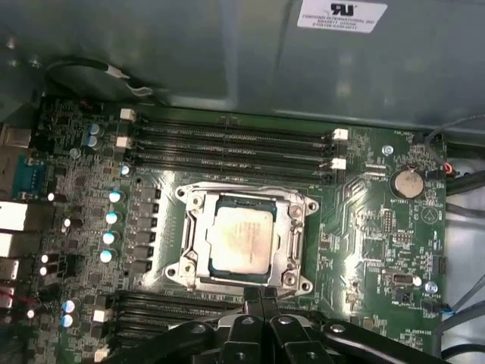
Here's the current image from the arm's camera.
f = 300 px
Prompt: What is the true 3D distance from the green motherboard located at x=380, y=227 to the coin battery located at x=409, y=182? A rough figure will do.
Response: 4cm

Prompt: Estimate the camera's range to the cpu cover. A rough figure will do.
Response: 21cm

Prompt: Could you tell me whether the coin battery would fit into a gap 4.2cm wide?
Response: Yes

